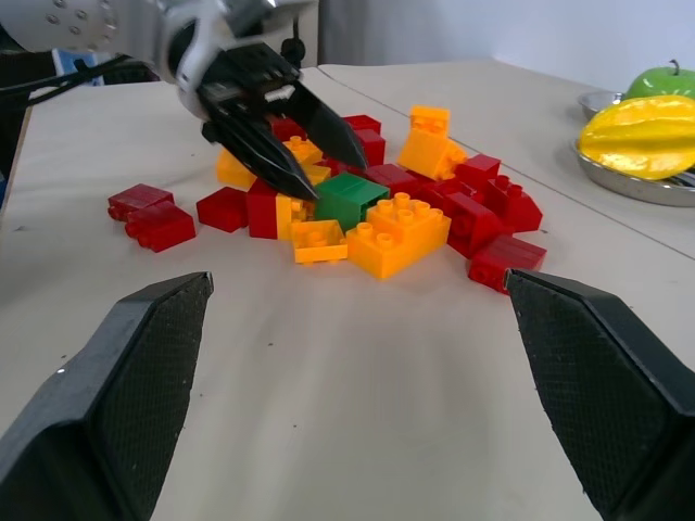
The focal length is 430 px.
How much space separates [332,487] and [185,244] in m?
0.176

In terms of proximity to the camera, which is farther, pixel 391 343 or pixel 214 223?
pixel 214 223

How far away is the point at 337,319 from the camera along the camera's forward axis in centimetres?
21.9

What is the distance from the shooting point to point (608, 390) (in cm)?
6.7

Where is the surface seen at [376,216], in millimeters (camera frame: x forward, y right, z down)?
(251, 21, -24)

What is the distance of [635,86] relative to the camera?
0.477 m

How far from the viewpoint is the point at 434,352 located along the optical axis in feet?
0.662

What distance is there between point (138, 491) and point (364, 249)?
190 millimetres

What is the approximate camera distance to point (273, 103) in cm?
28.6

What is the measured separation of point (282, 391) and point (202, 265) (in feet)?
0.343

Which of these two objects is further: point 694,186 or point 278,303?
point 694,186

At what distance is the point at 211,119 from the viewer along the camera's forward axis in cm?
26.2

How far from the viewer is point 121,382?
6.1 cm

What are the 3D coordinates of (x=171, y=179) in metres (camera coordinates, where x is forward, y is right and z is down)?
(0.340, -0.134, -0.062)

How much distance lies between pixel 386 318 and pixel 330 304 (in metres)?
0.030

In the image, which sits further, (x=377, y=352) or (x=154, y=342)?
(x=377, y=352)

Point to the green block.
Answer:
(350, 197)

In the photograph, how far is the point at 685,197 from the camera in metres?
0.327
